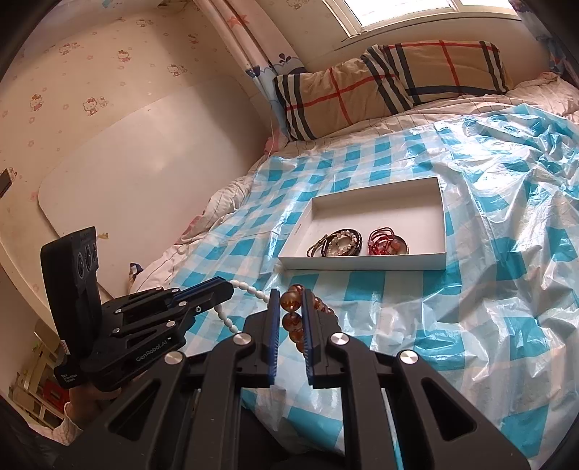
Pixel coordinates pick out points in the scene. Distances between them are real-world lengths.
- d(pixel (167, 196), pixel (149, 321)): 0.882 meters
- pixel of the white board: (145, 174)
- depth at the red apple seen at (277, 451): no red apple visible
